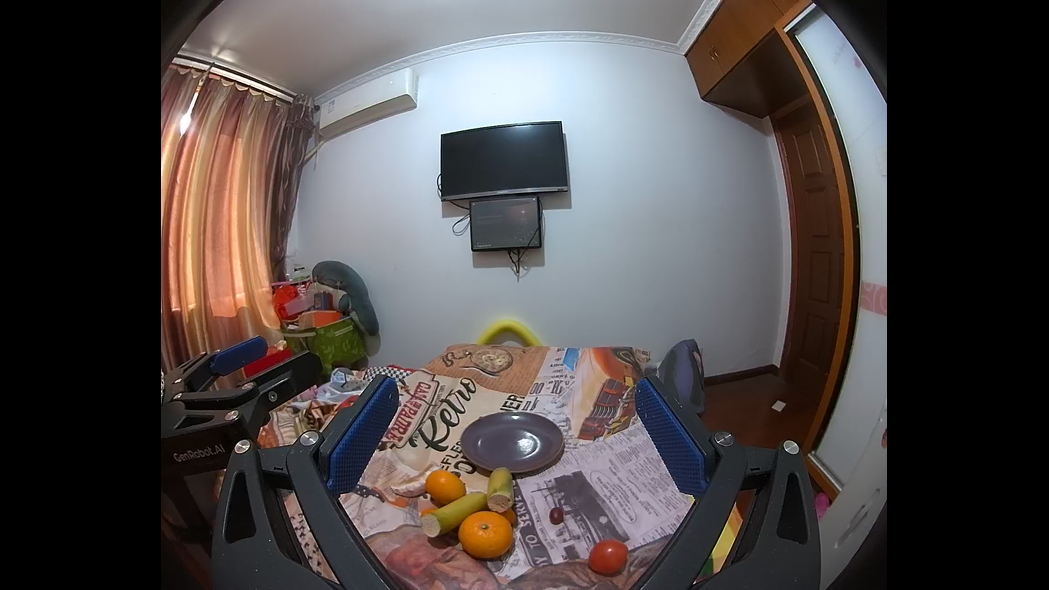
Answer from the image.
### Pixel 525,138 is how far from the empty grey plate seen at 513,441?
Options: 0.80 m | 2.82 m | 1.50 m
1.50 m

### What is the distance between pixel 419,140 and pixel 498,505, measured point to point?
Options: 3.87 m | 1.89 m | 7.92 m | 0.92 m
1.89 m

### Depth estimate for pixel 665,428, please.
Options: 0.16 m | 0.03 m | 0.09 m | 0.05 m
0.09 m

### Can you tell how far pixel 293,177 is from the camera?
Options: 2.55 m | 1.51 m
1.51 m

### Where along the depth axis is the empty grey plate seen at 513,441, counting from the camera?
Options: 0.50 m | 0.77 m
0.50 m

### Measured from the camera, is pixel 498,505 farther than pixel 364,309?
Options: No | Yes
No

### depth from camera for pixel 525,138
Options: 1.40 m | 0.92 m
1.40 m

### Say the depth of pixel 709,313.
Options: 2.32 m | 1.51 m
1.51 m

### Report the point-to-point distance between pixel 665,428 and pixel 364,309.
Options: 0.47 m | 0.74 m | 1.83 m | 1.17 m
1.83 m

